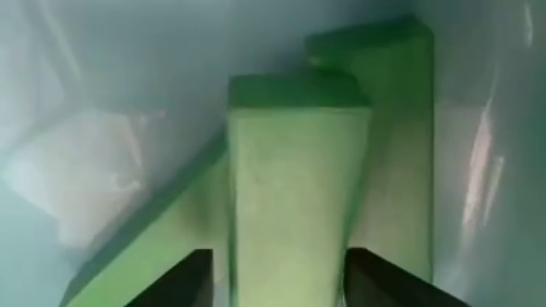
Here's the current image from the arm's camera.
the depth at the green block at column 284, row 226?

98 mm.

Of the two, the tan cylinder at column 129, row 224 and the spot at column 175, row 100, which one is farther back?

No tan cylinder visible.

